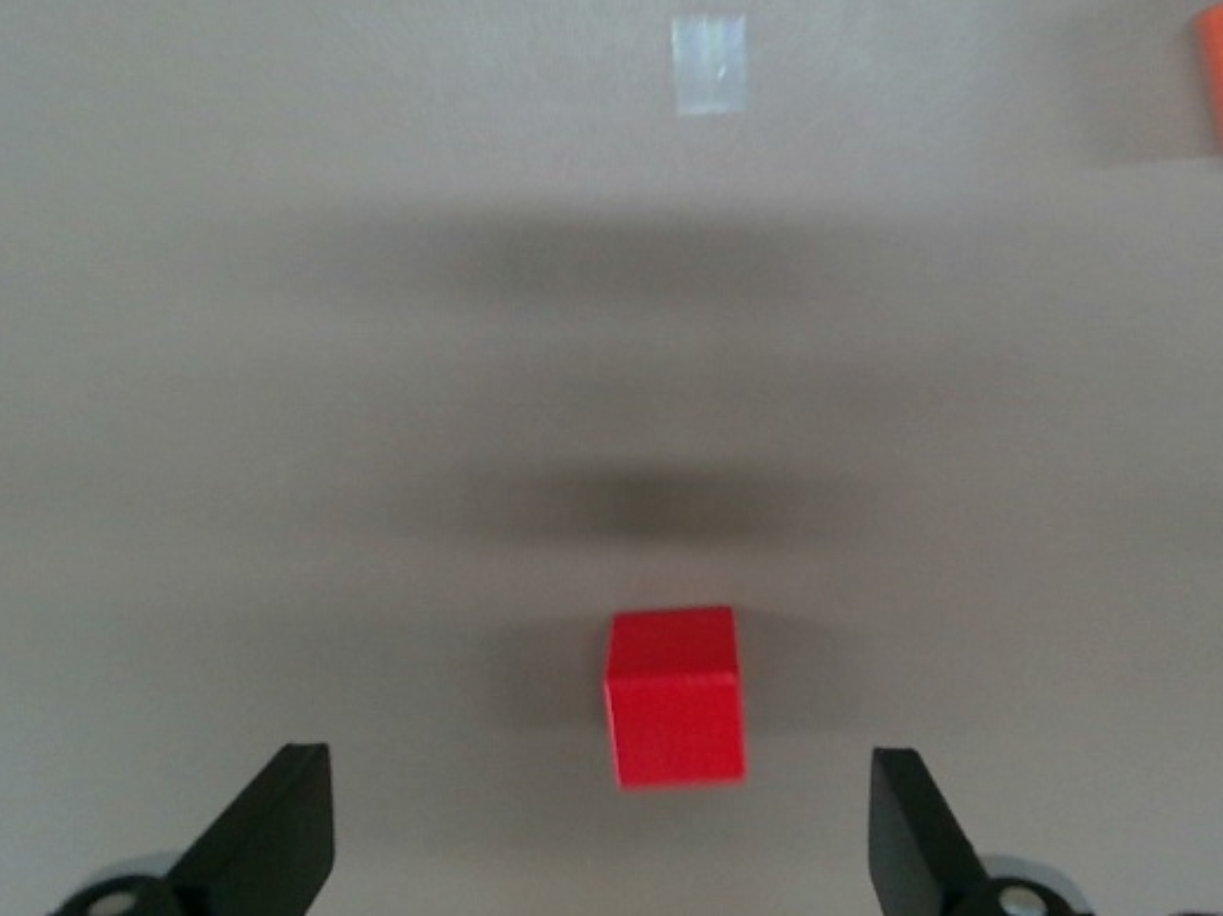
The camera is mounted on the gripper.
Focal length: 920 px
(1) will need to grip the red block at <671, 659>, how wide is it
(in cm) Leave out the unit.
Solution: 4.8
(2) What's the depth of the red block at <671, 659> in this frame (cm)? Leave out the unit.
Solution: 33.7
